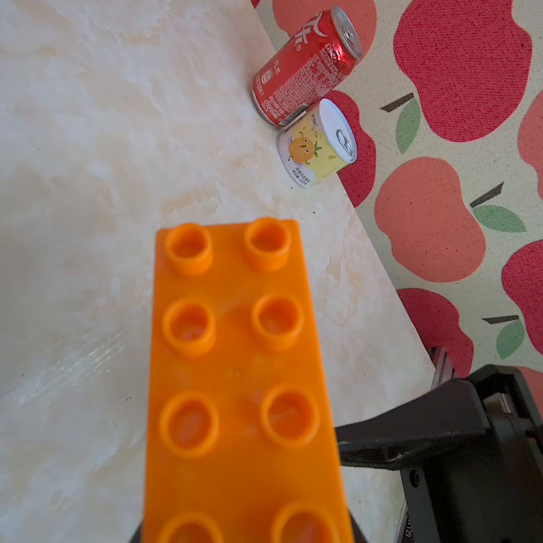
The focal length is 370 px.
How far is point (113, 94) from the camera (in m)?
0.287
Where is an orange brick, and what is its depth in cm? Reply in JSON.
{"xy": [246, 517], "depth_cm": 5.6}
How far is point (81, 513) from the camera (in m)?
0.185
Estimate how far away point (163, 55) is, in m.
0.345
